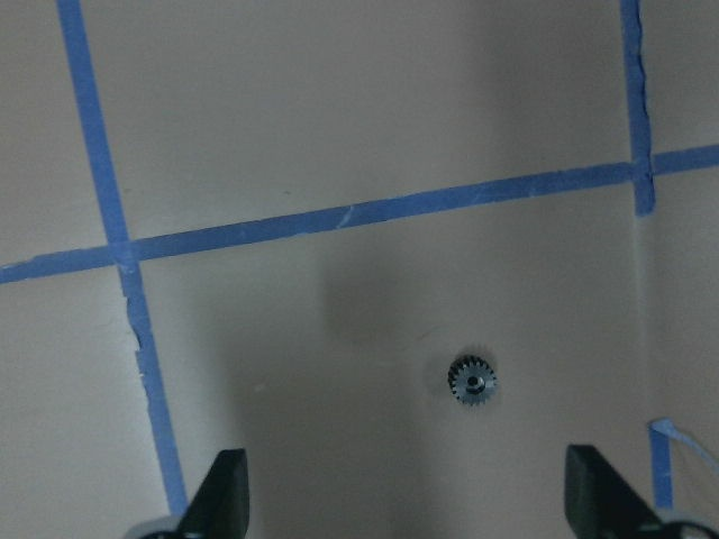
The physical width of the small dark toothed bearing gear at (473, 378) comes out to 2 cm.
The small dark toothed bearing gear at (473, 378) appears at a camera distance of 25 cm.
